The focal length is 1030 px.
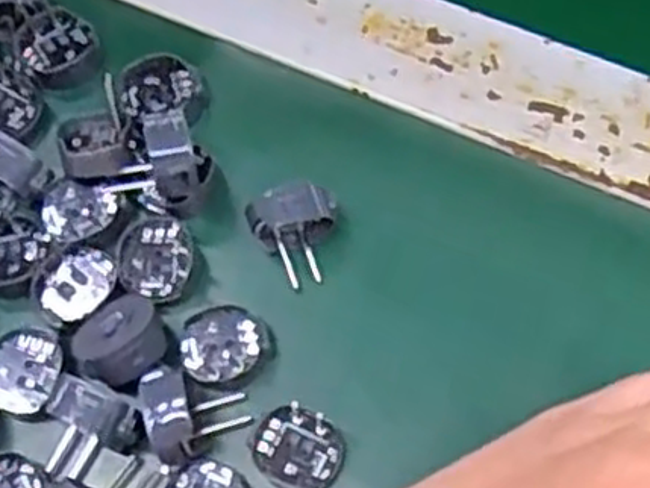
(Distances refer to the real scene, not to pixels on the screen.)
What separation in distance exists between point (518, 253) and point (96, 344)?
0.141 m

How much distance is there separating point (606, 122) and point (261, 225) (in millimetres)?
129

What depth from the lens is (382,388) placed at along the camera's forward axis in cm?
33.8

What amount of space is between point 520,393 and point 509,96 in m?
0.111

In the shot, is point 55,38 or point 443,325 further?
point 55,38

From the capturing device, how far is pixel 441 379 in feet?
1.096

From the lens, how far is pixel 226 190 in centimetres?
36.8

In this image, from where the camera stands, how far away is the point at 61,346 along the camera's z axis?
1.115 ft

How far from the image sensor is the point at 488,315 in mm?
337

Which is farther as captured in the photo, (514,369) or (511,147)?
(511,147)

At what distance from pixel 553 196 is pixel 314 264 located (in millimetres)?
86

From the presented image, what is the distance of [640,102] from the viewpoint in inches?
14.32

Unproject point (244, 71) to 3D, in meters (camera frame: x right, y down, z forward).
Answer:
(-0.029, -0.062, 0.377)

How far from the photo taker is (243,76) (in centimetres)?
37.7

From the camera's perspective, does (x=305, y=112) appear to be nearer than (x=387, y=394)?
No

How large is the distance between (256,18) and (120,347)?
0.134 metres

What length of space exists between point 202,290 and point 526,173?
0.393 ft

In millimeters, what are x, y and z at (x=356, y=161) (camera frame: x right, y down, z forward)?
(11, -29, 364)

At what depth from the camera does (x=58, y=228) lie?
13.97 inches

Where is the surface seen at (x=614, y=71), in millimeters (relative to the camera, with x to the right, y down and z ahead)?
(105, -63, 367)

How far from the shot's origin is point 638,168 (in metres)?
0.355
